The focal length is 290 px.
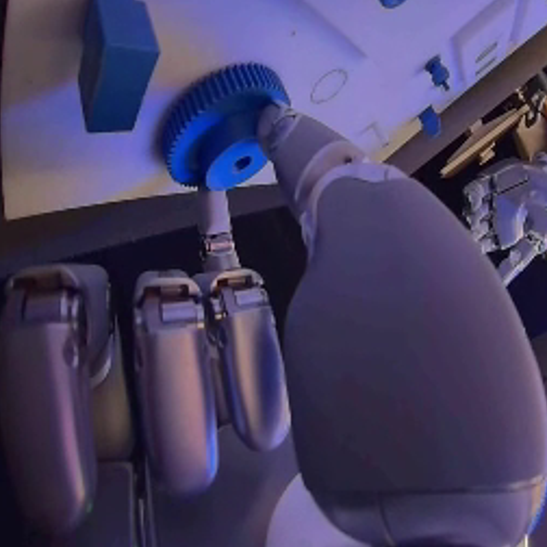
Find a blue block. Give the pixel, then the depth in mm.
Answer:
[116,53], 45 mm

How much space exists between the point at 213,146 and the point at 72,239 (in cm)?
10.6

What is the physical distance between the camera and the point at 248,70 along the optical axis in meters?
0.10

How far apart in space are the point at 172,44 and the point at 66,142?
47mm

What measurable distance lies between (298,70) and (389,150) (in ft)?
0.84

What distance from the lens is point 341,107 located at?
17.1 centimetres

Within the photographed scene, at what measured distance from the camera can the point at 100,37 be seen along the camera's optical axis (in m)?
0.04

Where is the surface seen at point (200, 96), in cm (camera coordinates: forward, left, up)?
(9.7, 2.7, 5.1)

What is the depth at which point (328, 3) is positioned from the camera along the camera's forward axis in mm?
75

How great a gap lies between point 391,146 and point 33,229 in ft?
1.13

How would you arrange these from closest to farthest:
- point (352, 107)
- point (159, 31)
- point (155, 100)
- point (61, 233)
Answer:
point (159, 31) < point (155, 100) < point (61, 233) < point (352, 107)

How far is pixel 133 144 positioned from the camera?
107 millimetres

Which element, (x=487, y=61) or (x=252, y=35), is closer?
(x=252, y=35)

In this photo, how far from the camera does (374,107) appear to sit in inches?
7.69

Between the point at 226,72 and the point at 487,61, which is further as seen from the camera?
the point at 487,61

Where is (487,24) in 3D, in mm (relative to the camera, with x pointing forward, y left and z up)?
(135, -145, 134)

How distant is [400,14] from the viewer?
0.320 feet

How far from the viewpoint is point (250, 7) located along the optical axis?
0.256 ft
